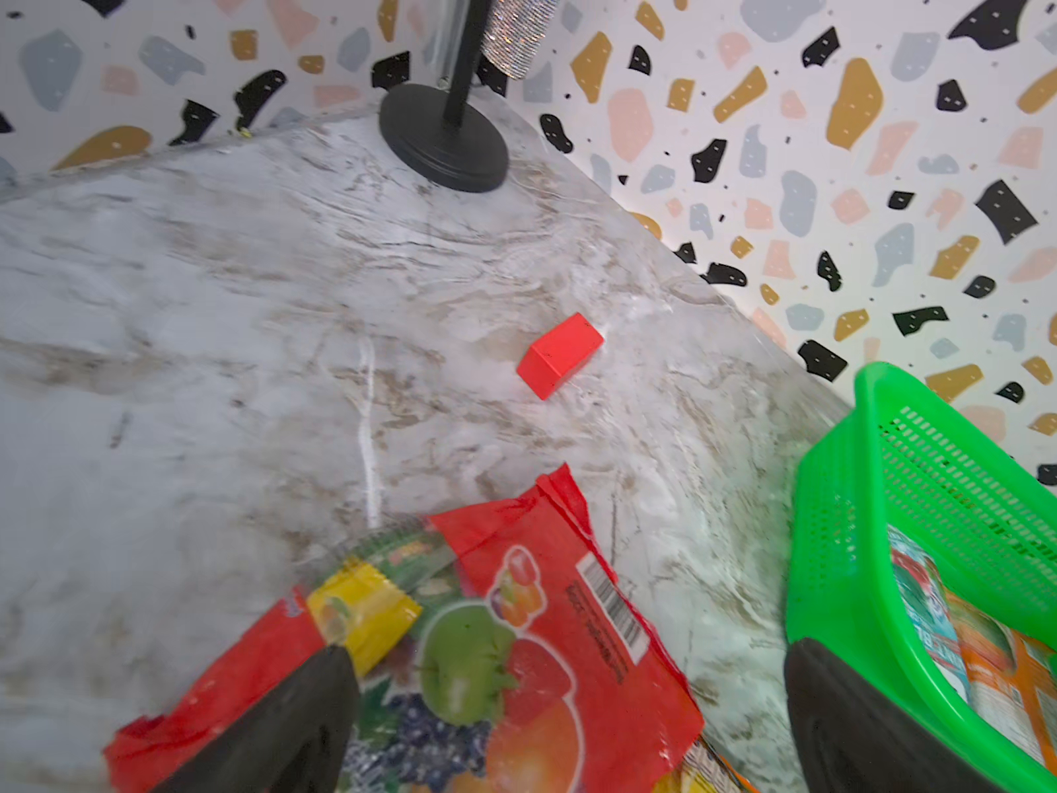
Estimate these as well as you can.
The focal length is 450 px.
Query: What sign is the basket located at (904, 466)'s horizontal offset from centre if leftward counts as positive, positive or negative?
1) negative
2) positive
Result: 1
Query: Swinging the camera to the left, is the basket located at (904, 466) lost from view earlier or later than the middle of the current shot?
1) later
2) earlier
Result: 2
